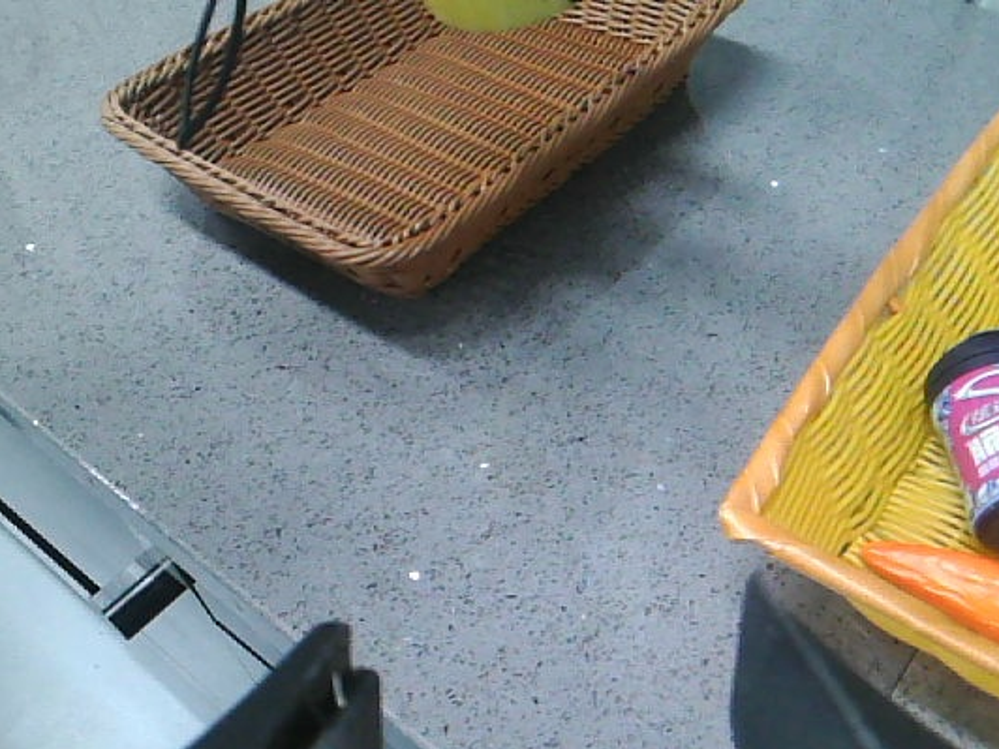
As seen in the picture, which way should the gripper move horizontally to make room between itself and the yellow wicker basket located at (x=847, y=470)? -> left
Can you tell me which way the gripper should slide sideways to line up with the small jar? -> right
